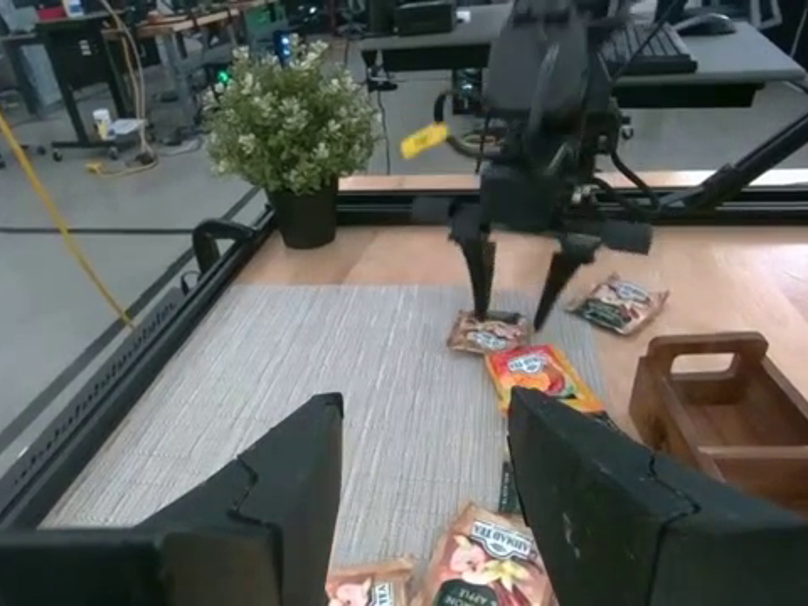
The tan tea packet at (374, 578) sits 0.221 m from the gripper's fingertips.
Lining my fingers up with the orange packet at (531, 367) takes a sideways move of 0.114 m right.
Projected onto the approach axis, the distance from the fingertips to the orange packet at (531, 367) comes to 0.285 m.
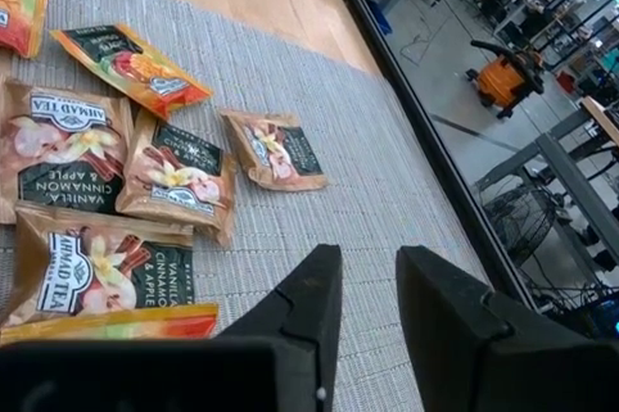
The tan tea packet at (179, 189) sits 0.143 m from the gripper's fingertips.
